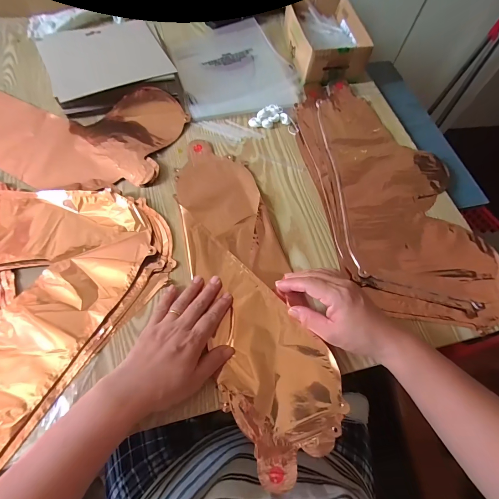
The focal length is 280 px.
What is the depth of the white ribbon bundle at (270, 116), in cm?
51.8
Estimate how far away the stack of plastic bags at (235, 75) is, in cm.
57.7
